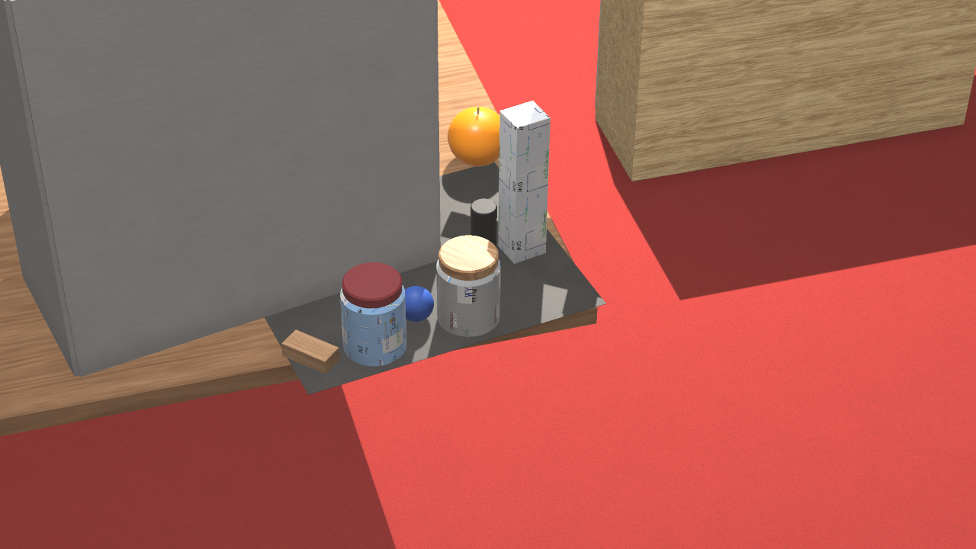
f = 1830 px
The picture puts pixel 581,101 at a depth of 363 cm.
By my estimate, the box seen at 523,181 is 219 cm from the camera.
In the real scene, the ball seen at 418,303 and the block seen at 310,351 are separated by 14 cm, point to point.
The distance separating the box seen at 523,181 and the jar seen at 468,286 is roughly 17 cm.
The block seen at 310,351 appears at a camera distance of 211 cm.
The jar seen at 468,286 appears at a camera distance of 211 cm.
